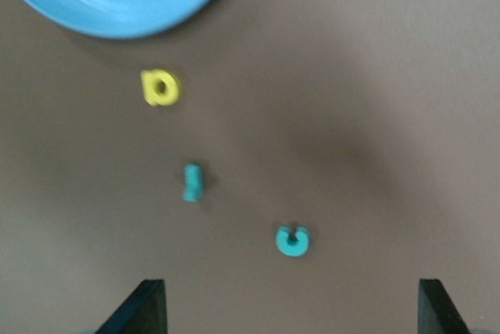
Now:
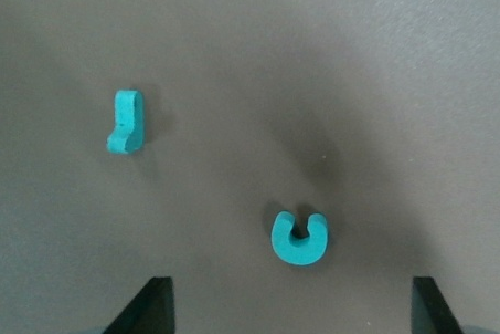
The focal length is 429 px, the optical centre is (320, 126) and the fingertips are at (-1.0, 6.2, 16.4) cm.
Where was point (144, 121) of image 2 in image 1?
[202, 181]
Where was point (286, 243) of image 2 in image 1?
[285, 244]
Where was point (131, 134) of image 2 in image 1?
[196, 189]
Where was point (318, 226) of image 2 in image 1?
[302, 234]
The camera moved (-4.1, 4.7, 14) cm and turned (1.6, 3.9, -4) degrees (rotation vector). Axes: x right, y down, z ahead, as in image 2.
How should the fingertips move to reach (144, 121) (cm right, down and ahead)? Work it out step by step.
Same point in image 1: (202, 181)
Lens distortion: small
Corrected for the turn = (202, 181) rotated by (-1.6, -3.9, 4) degrees = (165, 185)
Parallax in y = 185 - 121 = 64 px
Pixels from centre = 185 - 126 = 59 px
Depth = (focal length * move down - pixels from centre * move ahead) / parallax = (429 * 4.7 - 59 * 14) / 64 = (2016.3 - 826) / 64 = 1190.3 / 64 = 18.6 cm
Right of the camera = (x - centre x) * depth / focal length = (144 - 320) * 18.6 / 429 = -7.6 cm
Down from the camera = (y - centre y) * depth / focal length = (121 - 126) * 18.6 / 429 = -0.2 cm
From the fingertips = (right, down, depth) - fingertips = (-7.6, -0.2, 18.6) - (-1.0, 6.2, 16.4) = (-6.6, -6.4, 2.2) cm
Between the fingers? no
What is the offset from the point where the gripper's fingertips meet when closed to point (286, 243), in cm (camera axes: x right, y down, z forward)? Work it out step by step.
Same point in image 1: (285, 244)
Lens distortion: small
Corrected for the turn = (285, 244) rotated by (-1.6, -3.9, 4) degrees = (246, 254)
Parallax in x = 246 - 286 = -40 px
Pixels from centre = 246 - 320 = -74 px
Depth = (focal length * move right - pixels from centre * move ahead) / parallax = (429 * (-4.1) - (-74) * 14) / (-40) = (-1758.9 - (-1036)) / (-40) = -722.9 / (-40) = 18.1 cm
Right of the camera = (x - centre x) * depth / focal length = (286 - 320) * 18.1 / 429 = -1.4 cm
Down from the camera = (y - centre y) * depth / focal length = (243 - 126) * 18.1 / 429 = 4.9 cm
From the fingertips = (right, down, depth) - fingertips = (-1.4, 4.9, 18.1) - (-1.0, 6.2, 16.4) = (-0.4, -1.3, 1.7) cm
Between the fingers? no
